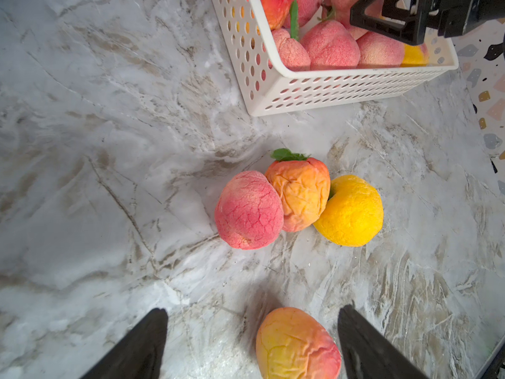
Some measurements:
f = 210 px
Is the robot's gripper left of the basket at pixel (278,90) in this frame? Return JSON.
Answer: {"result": true}
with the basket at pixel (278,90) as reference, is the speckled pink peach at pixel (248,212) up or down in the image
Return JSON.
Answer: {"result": "down"}
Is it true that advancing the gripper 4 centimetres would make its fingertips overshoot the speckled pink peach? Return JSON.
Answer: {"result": false}
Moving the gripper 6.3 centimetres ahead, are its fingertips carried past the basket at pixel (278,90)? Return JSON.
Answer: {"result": false}
